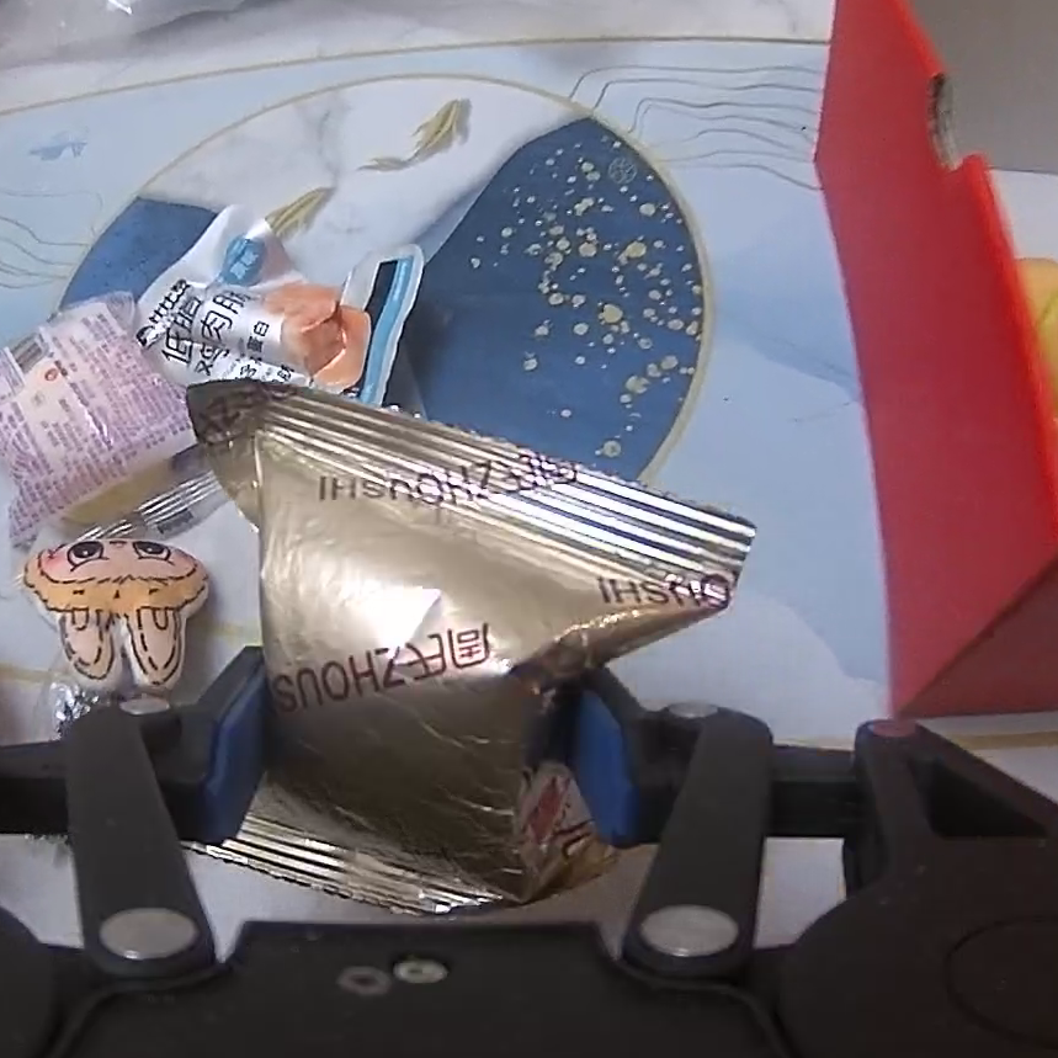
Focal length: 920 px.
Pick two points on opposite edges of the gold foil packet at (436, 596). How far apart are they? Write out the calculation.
Real size ~ 5.8 cm
Edges: (361, 826), (488, 439)
Size in pixels = sqrt((488 - 361)**2 + (826 - 439)**2) = 407 px
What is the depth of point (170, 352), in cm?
29.0
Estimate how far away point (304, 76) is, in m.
0.38
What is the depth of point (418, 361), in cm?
29.2
